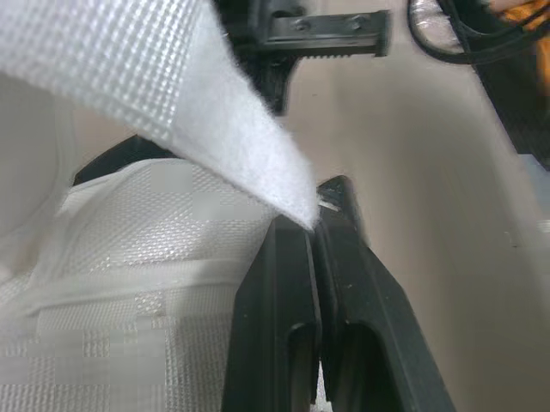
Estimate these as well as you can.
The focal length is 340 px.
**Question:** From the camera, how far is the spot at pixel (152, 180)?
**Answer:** That's 108 mm.

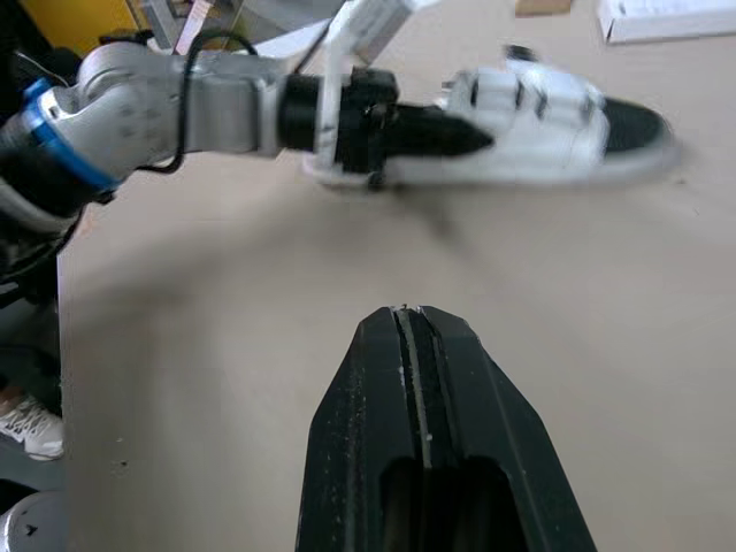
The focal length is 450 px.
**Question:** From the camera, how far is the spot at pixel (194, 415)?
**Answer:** That's 225 mm.

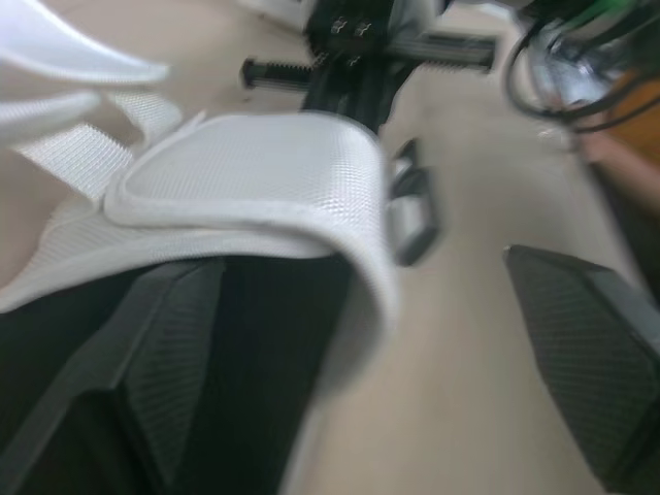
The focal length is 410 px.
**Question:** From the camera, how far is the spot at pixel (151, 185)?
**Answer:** That's 103 mm.

